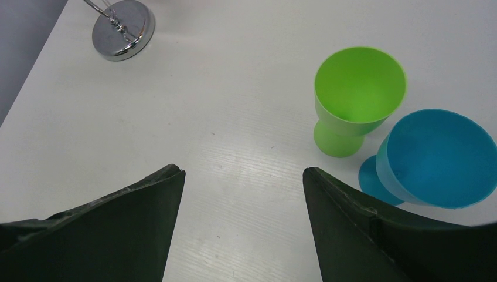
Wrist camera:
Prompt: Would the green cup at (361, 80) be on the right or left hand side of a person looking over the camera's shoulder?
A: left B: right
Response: B

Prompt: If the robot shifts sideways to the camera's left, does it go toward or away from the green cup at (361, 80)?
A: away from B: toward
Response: A

